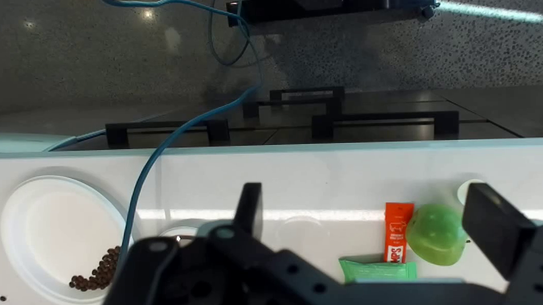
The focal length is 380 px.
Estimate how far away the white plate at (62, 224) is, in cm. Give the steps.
Physical size ≈ 16.0 cm
Edges: (1, 223), (104, 253)
Size in pixels = √((104 - 1)² + (253 - 223)²) = 107 px
Distance from the camera = focal length × physical size / size in pixels = 380 × 16.0 / 107 = 56.8 cm
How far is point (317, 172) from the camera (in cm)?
48.4
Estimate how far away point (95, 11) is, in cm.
133.1
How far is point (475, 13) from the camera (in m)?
1.12
